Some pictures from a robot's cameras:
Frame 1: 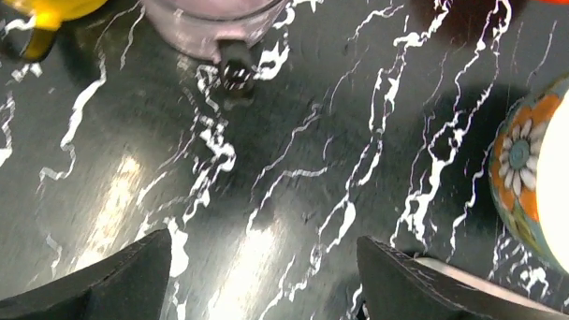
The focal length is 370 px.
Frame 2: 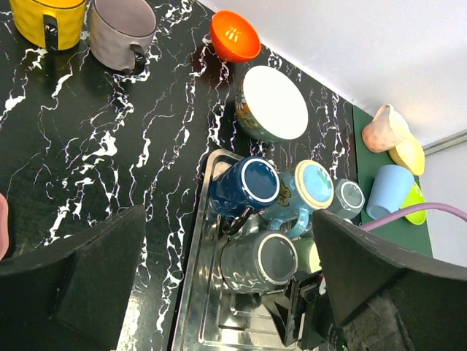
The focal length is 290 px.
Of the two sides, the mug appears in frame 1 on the right.
